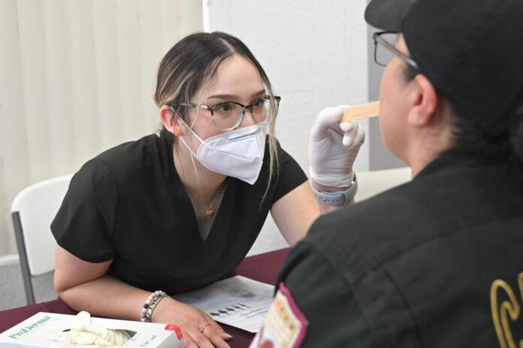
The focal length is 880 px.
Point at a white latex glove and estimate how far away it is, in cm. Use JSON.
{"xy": [334, 148], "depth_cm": 124.6}
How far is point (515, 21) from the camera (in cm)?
76.2
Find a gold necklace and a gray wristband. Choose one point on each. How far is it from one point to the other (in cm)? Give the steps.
Gold necklace: pixel (210, 208), depth ≈ 125.9 cm
Gray wristband: pixel (337, 195), depth ≈ 125.9 cm
Difference across the image ≈ 18.3 cm
Depth difference = 125.9 - 125.9 = 0.0 cm
Total distance = √(difference across the image² + depth difference²) = √(18.3² + 0.0²) = 18.3 cm
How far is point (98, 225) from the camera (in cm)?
116.9
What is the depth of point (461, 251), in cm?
74.8
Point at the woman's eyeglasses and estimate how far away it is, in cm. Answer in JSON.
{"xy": [238, 110], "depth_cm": 119.1}
